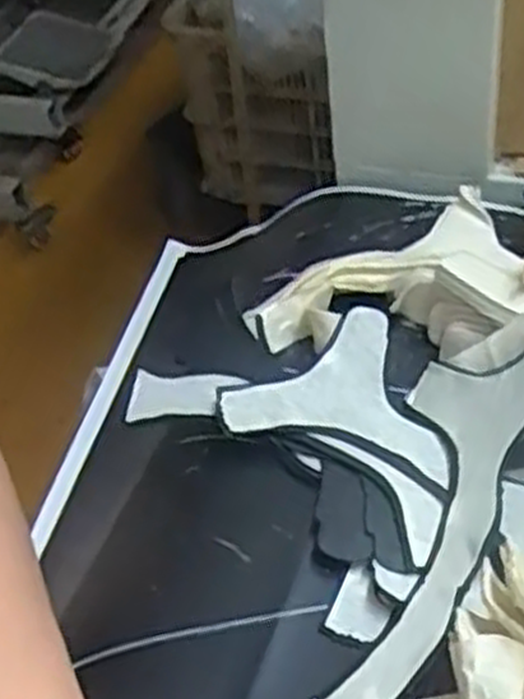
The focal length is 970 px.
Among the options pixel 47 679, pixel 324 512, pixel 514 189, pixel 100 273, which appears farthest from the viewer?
pixel 100 273

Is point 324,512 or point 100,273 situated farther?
point 100,273

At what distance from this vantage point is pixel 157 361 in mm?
491

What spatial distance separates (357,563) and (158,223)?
5.279 ft

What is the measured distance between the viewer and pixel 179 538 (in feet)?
1.357

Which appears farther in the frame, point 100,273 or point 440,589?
point 100,273

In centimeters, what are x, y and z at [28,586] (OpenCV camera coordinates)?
(-8.1, 8.4, 34.3)

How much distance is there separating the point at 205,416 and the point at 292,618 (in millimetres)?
117

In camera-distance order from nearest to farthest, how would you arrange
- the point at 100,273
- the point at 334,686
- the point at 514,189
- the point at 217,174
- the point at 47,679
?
the point at 47,679 < the point at 334,686 < the point at 514,189 < the point at 217,174 < the point at 100,273

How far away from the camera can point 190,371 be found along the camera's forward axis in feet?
1.575

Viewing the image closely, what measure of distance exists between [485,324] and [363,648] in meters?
0.172

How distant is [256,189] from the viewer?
1.586 metres

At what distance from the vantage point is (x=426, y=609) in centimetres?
35.5

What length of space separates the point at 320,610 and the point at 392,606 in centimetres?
2.9

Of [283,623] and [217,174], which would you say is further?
[217,174]

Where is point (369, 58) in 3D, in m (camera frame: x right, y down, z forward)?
(0.064, -0.165, 0.592)

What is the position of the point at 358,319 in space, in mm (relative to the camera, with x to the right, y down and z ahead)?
(47, -13, 475)

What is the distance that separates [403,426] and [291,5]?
3.619 feet

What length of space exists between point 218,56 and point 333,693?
1273 millimetres

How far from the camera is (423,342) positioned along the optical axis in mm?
498

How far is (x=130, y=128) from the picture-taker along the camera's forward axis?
202.5cm

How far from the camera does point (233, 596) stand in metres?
0.387

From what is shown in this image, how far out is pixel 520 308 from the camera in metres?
0.441
